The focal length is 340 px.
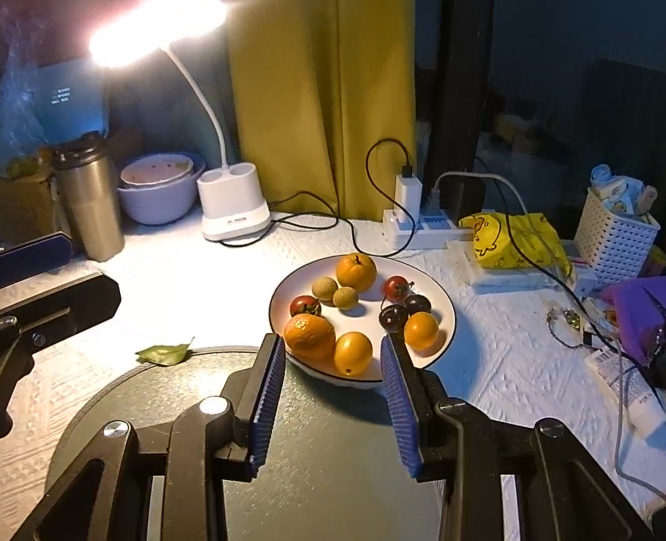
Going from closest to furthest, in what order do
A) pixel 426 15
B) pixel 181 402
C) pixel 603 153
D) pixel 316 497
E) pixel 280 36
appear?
pixel 316 497
pixel 181 402
pixel 280 36
pixel 426 15
pixel 603 153

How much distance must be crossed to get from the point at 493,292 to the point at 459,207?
0.126 metres

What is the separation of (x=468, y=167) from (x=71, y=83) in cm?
68.1

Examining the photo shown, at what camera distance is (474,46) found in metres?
0.366

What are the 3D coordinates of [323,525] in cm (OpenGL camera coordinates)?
(-0.6, -16.9, -17.6)

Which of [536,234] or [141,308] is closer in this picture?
[141,308]

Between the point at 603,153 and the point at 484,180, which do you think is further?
the point at 603,153

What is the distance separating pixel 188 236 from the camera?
45.6cm

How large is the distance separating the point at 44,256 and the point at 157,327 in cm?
19.8

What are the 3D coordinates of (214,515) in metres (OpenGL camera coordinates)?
(-0.022, -0.046, -0.048)

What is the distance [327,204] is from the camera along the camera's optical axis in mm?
516

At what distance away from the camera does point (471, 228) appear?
43.6 cm

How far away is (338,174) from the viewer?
0.479 meters

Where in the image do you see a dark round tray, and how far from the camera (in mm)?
(337, 487), 200 mm

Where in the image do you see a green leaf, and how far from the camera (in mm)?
(165,353), 286 mm

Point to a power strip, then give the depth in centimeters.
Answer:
[419,229], 43.7 centimeters

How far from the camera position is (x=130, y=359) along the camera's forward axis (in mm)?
278

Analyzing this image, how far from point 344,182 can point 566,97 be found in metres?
0.411

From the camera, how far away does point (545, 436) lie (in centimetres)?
6.2

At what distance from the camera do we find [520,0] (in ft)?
1.033

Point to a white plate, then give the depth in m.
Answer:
(441, 301), 0.325 m
